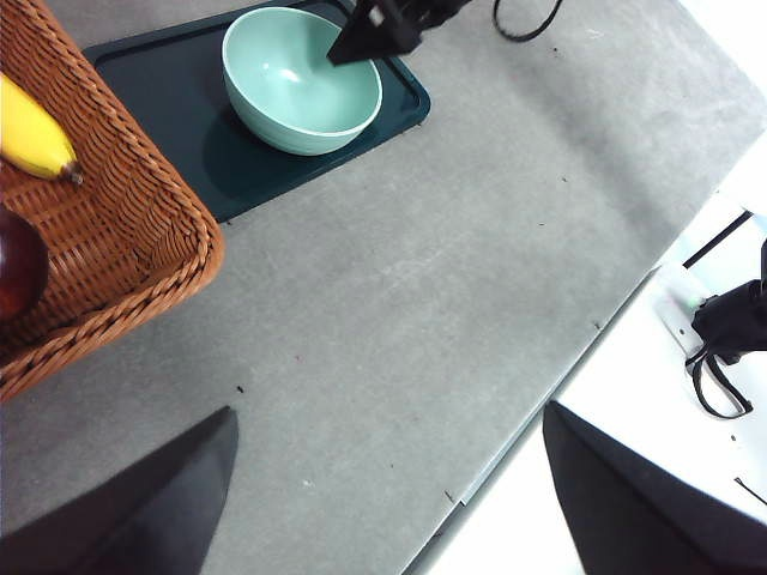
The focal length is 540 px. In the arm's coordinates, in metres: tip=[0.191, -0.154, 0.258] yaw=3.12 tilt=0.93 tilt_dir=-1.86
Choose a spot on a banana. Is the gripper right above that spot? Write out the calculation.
Banana: pixel (35, 134)
Going straight down, the gripper lands at: (259, 535)
Offset right in the picture ≈ -0.160 m
Offset up in the picture ≈ 0.199 m
Picture right, in the arm's axes = (cos(yaw), sin(yaw)) = (cos(3.12), sin(3.12)) = (-1.000, 0.022)
Picture up, in the arm's axes = (-sin(yaw), cos(yaw)) = (-0.022, -1.000)
Move = offset right × picture right + offset up × picture up = -0.160 × (-1.000, 0.022) + 0.199 × (-0.022, -1.000) = (0.156, -0.203) m
Target = tip + move = (0.191, -0.154) + (0.156, -0.203) = (0.347, -0.357) m
Distance to move = √(0.156² + (-0.203)²) = 0.256 m
Lined up (within 0.02 m)? 0.256 ≥ 0.02, so no
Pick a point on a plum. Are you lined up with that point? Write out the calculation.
Plum: pixel (18, 265)
Going straight down, the gripper lands at: (259, 535)
Offset right in the picture ≈ -0.142 m
Offset up in the picture ≈ 0.113 m
Picture right, in the arm's axes = (cos(yaw), sin(yaw)) = (cos(3.12), sin(3.12)) = (-1.000, 0.022)
Picture up, in the arm's axes = (-sin(yaw), cos(yaw)) = (-0.022, -1.000)
Move = offset right × picture right + offset up × picture up = -0.142 × (-1.000, 0.022) + 0.113 × (-0.022, -1.000) = (0.140, -0.116) m
Target = tip + move = (0.191, -0.154) + (0.140, -0.116) = (0.331, -0.270) m
Distance to move = √(0.140² + (-0.116)²) = 0.182 m
Lined up (within 0.02 m)? 0.182 ≥ 0.02, so no
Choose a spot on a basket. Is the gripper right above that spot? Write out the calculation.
Basket: pixel (133, 216)
Going straight down, the gripper lands at: (259, 535)
Offset right in the picture ≈ -0.104 m
Offset up in the picture ≈ 0.174 m
Picture right, in the arm's axes = (cos(yaw), sin(yaw)) = (cos(3.12), sin(3.12)) = (-1.000, 0.022)
Picture up, in the arm's axes = (-sin(yaw), cos(yaw)) = (-0.022, -1.000)
Move = offset right × picture right + offset up × picture up = -0.104 × (-1.000, 0.022) + 0.174 × (-0.022, -1.000) = (0.100, -0.176) m
Target = tip + move = (0.191, -0.154) + (0.100, -0.176) = (0.291, -0.330) m
Distance to move = √(0.100² + (-0.176)²) = 0.202 m
Lined up (within 0.02 m)? 0.202 ≥ 0.02, so no
